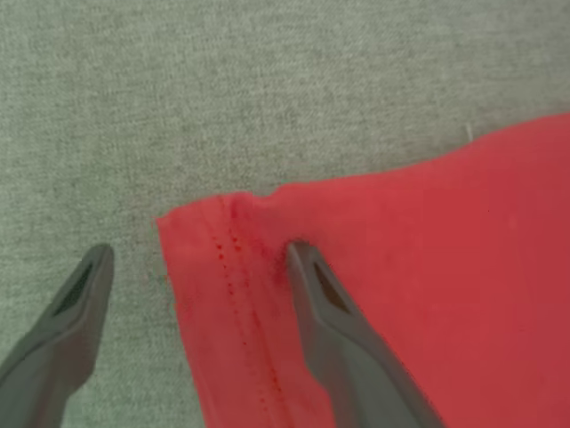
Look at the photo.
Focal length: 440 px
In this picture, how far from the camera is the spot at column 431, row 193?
Approx. 129 millimeters.

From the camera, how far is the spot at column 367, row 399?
Approx. 73 millimeters.

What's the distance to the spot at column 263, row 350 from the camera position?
Approx. 114 millimeters.

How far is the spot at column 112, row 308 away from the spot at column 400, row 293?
Approx. 77 millimeters.

